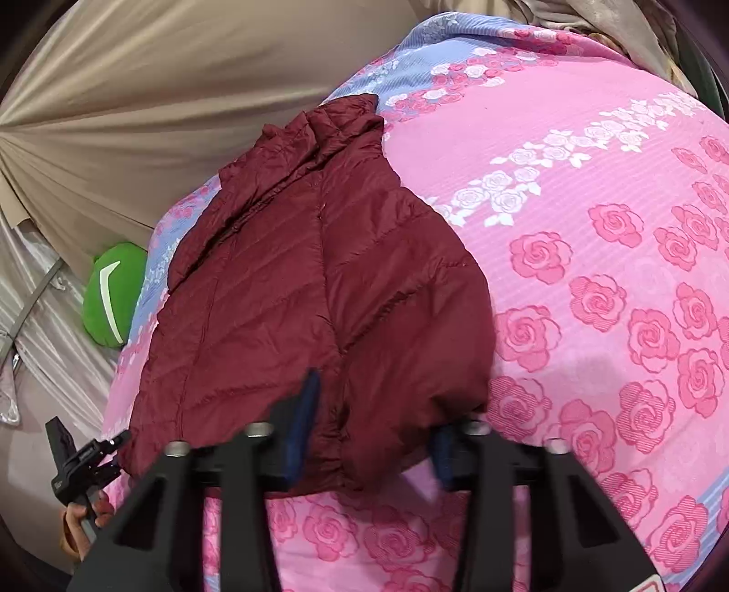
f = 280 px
The camera is separated from pixel (482,433) by 2.9 in.
Between pixel (482,433) and pixel (170,314), the distance is 18.8 in.
Between pixel (278,437) and pixel (311,482), the lens is nearest to pixel (278,437).
The photo places pixel (170,314) at a depth of 15.2 in.
The distance from the camera to pixel (244,272) exceeds that to pixel (575,303) by 6.6 in.
